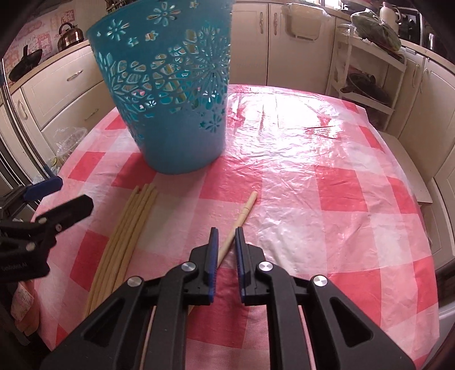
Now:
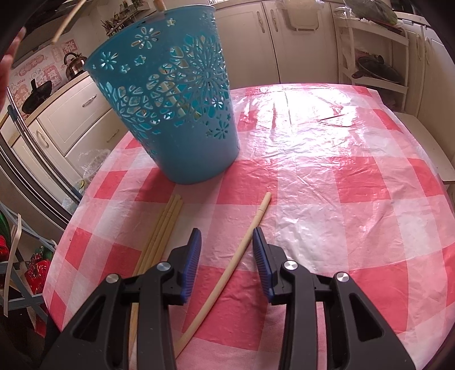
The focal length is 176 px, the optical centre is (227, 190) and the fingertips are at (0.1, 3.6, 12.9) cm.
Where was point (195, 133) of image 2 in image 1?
[189, 122]
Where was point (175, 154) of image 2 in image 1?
[163, 141]
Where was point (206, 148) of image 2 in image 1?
[196, 139]
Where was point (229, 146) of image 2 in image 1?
[218, 141]
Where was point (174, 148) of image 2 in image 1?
[163, 135]
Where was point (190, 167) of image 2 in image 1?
[176, 157]
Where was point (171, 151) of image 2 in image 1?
[160, 138]
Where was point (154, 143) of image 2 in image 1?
[143, 127]
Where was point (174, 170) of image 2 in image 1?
[158, 158]
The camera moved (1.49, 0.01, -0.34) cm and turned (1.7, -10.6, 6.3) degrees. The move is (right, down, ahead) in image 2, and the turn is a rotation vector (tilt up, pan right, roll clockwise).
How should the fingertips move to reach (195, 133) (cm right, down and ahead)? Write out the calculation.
In image 1: (189, 122)
Lens distortion: too large to triangulate
Depth by eye ≈ 13.8 cm
Right of the camera ≈ -2.6 cm
Down from the camera ≈ -4.7 cm
Offset = (right, down, depth) - fingertips = (-2.6, -4.7, 13.8) - (0.1, 3.6, 12.9) = (-2.7, -8.3, 0.9) cm
Between the fingers? no
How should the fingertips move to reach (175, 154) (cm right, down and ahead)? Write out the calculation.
In image 1: (163, 141)
Lens distortion: too large to triangulate
Depth by eye ≈ 15.0 cm
Right of the camera ≈ -4.7 cm
Down from the camera ≈ -3.2 cm
Offset = (right, down, depth) - fingertips = (-4.7, -3.2, 15.0) - (0.1, 3.6, 12.9) = (-4.8, -6.8, 2.1) cm
Between the fingers? no
